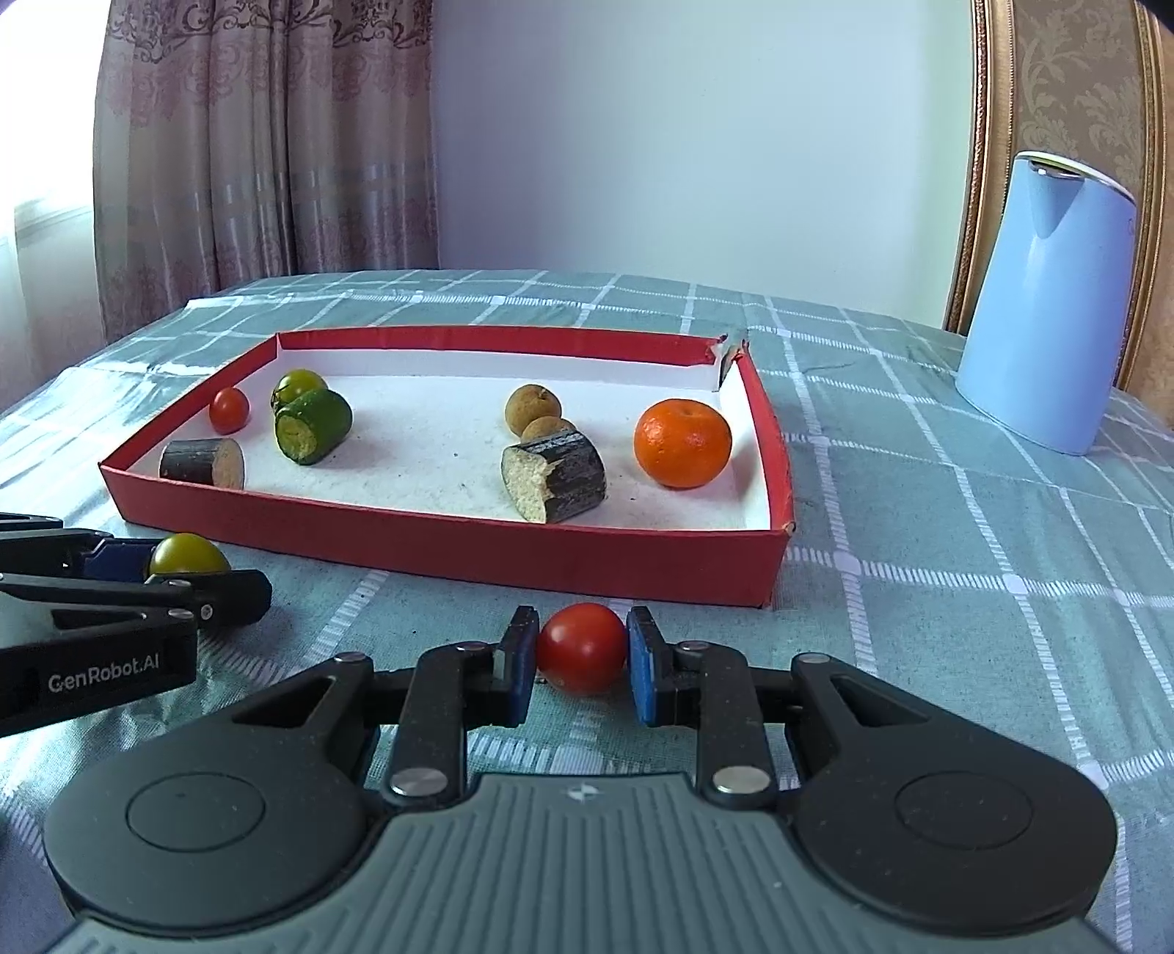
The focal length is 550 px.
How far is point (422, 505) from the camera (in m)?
0.24
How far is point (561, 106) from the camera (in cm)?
101.5
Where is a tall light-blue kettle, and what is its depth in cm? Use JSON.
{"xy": [1041, 352], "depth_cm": 30.6}
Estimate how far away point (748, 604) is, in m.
0.19
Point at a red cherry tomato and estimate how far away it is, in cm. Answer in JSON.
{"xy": [230, 405], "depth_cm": 28.3}
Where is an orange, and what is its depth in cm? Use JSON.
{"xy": [682, 442], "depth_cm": 24.0}
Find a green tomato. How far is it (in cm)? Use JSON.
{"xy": [295, 382], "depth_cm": 27.6}
